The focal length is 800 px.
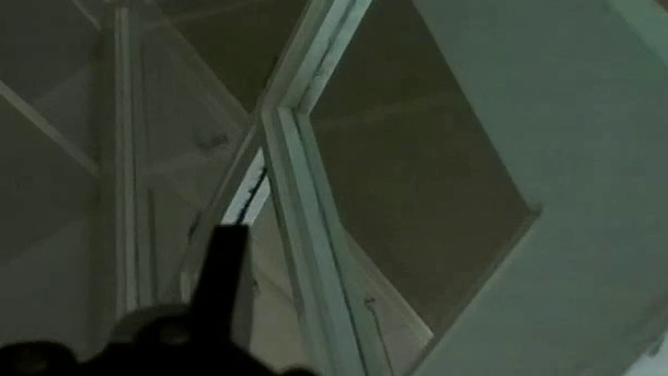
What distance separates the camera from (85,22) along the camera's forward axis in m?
0.998

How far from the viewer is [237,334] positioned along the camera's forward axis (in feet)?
0.435

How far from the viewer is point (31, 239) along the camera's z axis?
2.840 ft

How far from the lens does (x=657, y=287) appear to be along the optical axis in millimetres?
181

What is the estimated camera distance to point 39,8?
38.36 inches

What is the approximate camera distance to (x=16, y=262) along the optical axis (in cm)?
87.7
